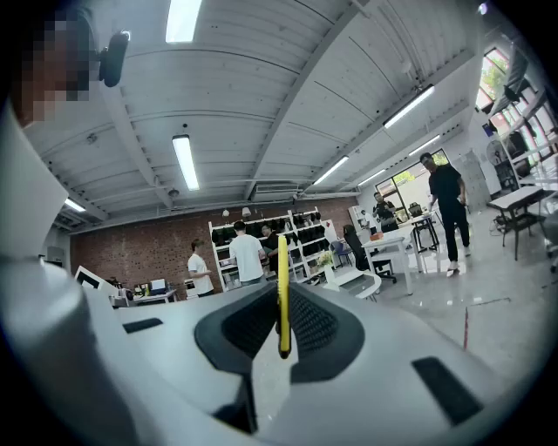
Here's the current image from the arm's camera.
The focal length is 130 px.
how much farther is pixel (341,237) compared to pixel (303,154)
Report lengths in metres. Use a full sentence. -> In this image, pixel (341,237) is behind pixel (303,154) by roughly 2.03 m.
Compute the depth of pixel (226,276) in camera coordinates. Report lengths in metres. Use a full sentence. -> The distance between the lens and pixel (226,276) is 2.31 m.
Report the depth value at pixel (331,185). Report lengths in metres. Use a full sentence. -> Along the camera's viewing axis, pixel (331,185) is 5.05 m out.
Pixel (202,290) is how far from the camera, in metres? Use a full sentence. -> Pixel (202,290) is at a depth of 1.78 m.
